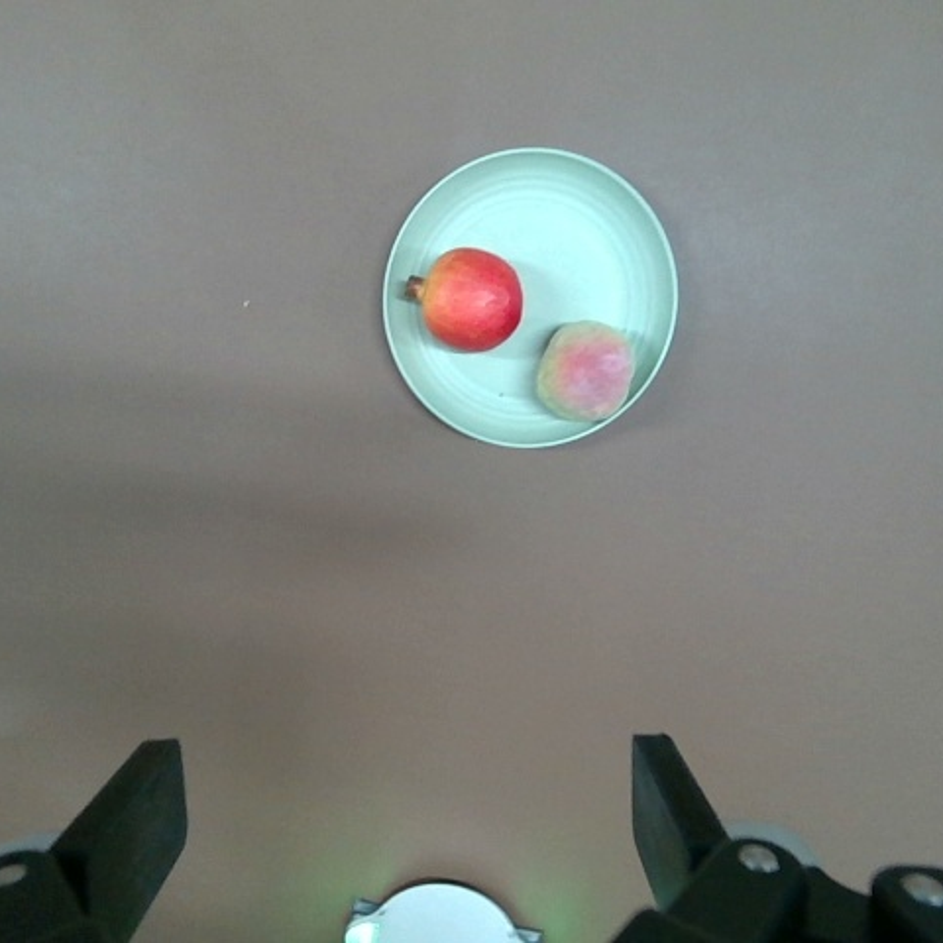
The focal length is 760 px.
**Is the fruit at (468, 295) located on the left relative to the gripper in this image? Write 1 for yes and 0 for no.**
0

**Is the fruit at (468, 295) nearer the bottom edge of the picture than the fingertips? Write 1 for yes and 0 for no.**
0.

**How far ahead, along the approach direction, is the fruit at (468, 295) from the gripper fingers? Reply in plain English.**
Along the tool axis, the fruit at (468, 295) sits beyond the tool tip by 39.2 centimetres.

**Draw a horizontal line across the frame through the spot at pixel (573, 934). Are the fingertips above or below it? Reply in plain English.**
The fingertips appear above the spot at pixel (573, 934) in the frame.

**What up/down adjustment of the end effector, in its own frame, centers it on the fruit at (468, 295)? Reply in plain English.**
The gripper's vertical error to the fruit at (468, 295), expressed in its own frame, is 14.2 centimetres up.

